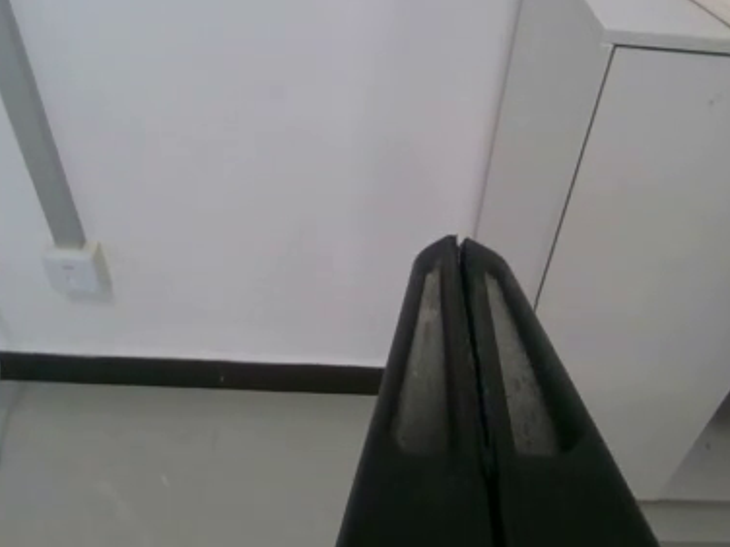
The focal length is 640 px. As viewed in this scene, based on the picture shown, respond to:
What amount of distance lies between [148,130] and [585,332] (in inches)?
18.96

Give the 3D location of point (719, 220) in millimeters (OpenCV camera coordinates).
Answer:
(263, -40, 455)

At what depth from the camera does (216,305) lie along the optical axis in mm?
834

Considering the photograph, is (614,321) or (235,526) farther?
(235,526)

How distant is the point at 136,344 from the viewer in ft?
2.899

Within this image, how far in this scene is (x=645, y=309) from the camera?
1.692 ft

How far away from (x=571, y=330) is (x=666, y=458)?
0.847ft

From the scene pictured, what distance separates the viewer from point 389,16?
0.606 metres

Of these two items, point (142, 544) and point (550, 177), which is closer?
point (550, 177)

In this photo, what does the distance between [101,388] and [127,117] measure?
429 mm

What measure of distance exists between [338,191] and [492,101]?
194 millimetres

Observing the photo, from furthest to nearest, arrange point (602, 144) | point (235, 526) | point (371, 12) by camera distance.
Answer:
point (235, 526)
point (371, 12)
point (602, 144)

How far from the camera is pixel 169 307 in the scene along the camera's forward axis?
2.747ft

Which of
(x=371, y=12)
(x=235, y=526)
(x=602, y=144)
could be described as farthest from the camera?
(x=235, y=526)

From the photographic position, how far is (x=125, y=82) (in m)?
0.650

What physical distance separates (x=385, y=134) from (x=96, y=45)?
291 mm

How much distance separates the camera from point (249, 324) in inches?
33.75

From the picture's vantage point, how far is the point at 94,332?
2.856 ft

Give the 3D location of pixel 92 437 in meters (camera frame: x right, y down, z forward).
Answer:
(-0.364, 0.220, 0.870)

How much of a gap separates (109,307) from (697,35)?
28.73 inches

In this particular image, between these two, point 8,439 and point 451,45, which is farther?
point 8,439

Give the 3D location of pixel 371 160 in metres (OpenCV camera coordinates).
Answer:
(0.008, -0.124, 0.696)

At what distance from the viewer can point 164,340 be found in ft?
2.878
